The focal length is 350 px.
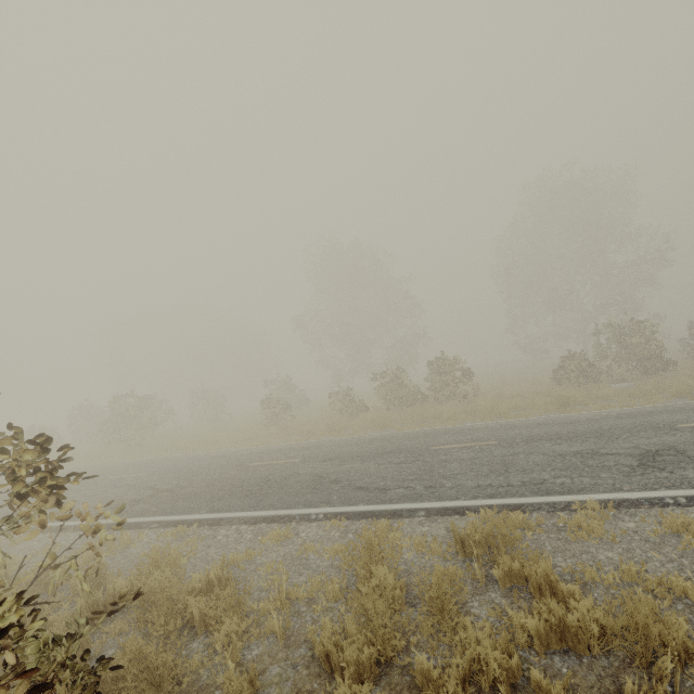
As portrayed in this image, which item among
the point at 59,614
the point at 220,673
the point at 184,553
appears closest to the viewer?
the point at 220,673

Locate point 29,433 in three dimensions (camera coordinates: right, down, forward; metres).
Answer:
(-21.75, 5.91, 23.80)

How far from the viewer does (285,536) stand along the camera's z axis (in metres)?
6.28

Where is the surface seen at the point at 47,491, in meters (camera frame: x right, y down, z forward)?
(-3.23, 1.56, 3.73)

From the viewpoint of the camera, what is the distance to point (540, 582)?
3.73 metres

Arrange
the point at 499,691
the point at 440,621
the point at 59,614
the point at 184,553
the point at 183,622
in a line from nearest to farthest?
the point at 499,691, the point at 440,621, the point at 183,622, the point at 59,614, the point at 184,553

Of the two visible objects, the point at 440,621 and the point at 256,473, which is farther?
the point at 256,473

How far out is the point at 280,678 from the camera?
3336 millimetres

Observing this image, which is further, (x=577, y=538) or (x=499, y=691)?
(x=577, y=538)

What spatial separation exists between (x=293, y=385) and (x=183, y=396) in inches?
1190

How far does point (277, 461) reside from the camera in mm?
11141

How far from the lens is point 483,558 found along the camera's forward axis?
470 cm

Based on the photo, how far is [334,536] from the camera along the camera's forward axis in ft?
19.7

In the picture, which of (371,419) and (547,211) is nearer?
(371,419)

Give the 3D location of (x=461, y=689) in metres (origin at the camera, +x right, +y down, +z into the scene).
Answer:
(0.87, 2.61, 2.64)

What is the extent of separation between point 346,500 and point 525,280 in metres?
30.8

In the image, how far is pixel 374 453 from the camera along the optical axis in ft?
33.4

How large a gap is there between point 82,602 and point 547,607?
18.6ft

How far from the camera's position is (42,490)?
371cm

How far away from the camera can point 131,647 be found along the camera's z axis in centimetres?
321

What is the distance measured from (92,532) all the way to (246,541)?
257cm

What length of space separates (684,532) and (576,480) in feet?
5.68
